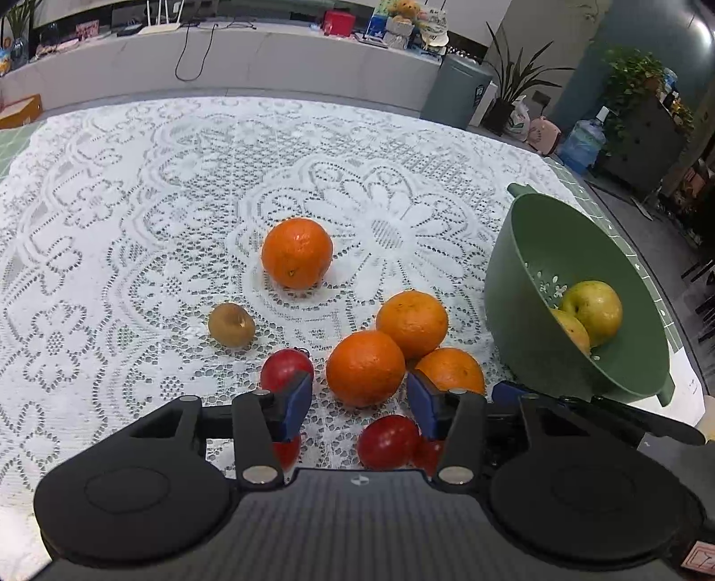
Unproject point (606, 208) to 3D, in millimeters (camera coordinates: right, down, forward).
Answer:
(1742, -641, 1814)

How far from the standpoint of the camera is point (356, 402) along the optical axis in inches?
6.99

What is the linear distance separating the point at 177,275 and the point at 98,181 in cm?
16.4

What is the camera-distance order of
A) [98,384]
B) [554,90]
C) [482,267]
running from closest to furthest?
[98,384]
[482,267]
[554,90]

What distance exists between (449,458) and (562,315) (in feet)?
0.625

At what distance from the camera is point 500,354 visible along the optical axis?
23.8cm

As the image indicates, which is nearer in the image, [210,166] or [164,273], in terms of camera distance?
[164,273]

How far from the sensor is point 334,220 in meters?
0.284

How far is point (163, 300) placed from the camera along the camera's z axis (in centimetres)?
19.7

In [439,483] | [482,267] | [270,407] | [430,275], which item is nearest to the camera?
[439,483]

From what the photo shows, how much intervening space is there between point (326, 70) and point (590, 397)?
167.3cm

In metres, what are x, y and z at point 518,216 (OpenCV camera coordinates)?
(0.134, -0.069, 0.251)

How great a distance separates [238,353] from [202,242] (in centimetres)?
9.6

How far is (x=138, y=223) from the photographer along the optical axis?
225 millimetres

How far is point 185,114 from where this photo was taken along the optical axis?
33.6 centimetres

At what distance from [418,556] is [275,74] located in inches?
67.54

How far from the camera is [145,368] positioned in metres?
0.169

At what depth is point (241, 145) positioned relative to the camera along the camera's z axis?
12.57 inches

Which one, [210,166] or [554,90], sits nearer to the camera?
[210,166]

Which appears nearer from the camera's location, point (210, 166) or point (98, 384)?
point (98, 384)

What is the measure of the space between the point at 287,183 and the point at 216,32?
4.638 feet

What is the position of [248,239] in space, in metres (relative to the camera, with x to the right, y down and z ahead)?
(-0.086, -0.046, 0.245)

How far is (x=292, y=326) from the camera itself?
0.706 ft
